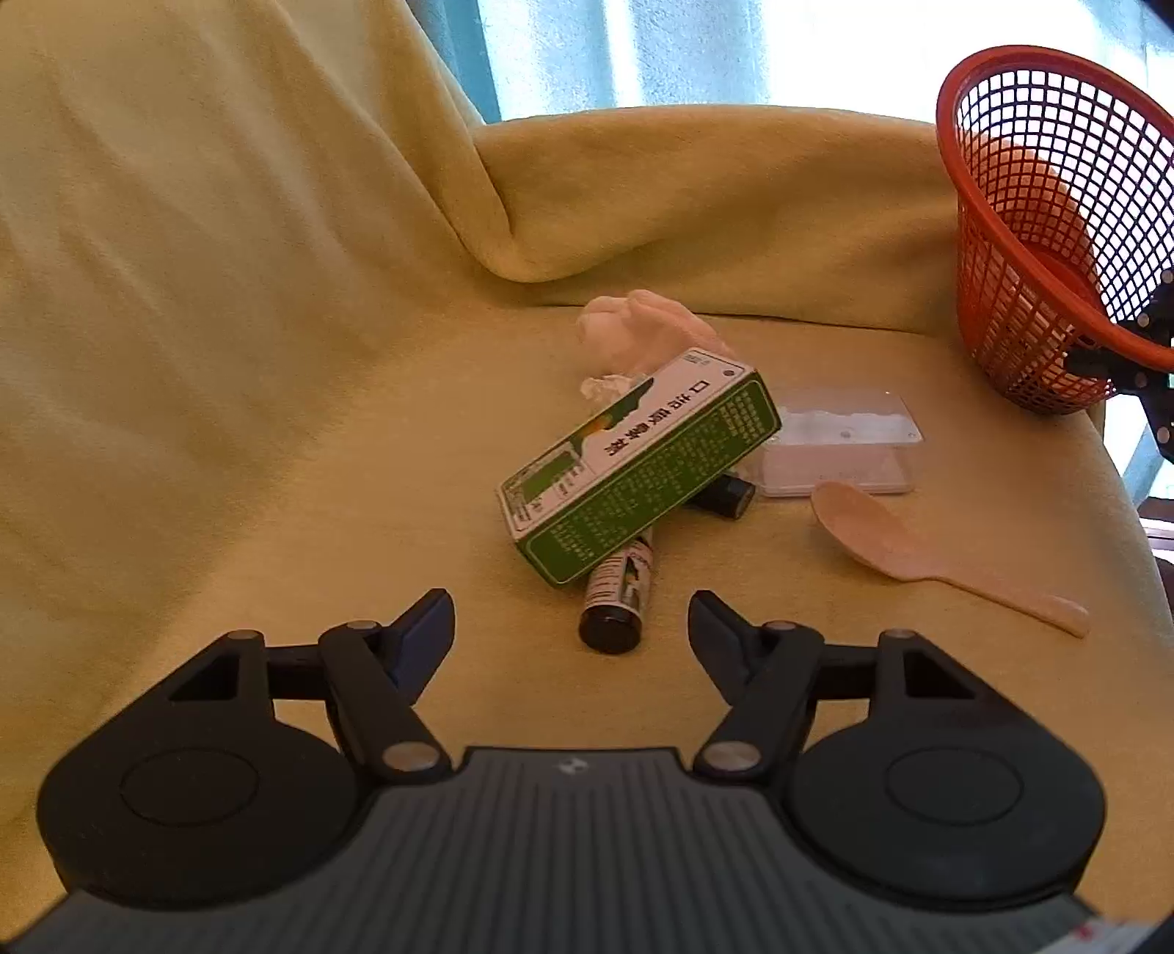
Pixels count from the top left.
The real-world width of the bottle located at <609, 624> is close to 2.4 cm.
The estimate for the length of the bottle located at <609, 624> is 4.3 cm.
